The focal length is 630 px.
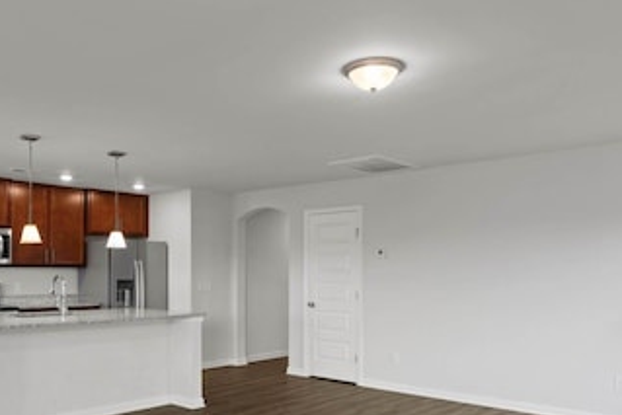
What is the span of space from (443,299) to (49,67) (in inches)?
180

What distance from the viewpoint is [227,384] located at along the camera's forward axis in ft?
22.8

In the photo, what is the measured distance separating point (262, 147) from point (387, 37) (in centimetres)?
255

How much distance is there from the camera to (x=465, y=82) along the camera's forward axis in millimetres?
3863

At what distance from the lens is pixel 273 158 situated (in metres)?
6.09

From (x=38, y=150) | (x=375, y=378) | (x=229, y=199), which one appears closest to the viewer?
(x=38, y=150)

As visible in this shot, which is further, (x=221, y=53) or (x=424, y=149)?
(x=424, y=149)

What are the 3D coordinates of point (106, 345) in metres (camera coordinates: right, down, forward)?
(-1.82, 1.23, 5.28)

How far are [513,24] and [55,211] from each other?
6.06 m

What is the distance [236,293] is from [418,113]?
4671mm

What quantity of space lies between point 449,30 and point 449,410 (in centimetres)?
402

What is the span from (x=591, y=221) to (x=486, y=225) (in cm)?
92

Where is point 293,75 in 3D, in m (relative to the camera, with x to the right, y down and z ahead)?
(-0.12, -0.73, 3.61)

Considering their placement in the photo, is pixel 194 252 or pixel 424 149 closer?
pixel 424 149

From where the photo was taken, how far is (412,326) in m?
6.73

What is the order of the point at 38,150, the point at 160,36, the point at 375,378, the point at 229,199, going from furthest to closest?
the point at 229,199
the point at 375,378
the point at 38,150
the point at 160,36

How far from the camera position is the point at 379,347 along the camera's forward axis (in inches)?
274

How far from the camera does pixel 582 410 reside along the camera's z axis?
5.67m

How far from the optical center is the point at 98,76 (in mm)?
3492

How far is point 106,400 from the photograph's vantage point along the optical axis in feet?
17.1

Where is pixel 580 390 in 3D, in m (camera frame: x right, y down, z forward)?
(2.32, 1.62, 5.70)

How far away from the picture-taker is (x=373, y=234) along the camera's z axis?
7123 millimetres

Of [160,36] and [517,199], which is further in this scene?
[517,199]
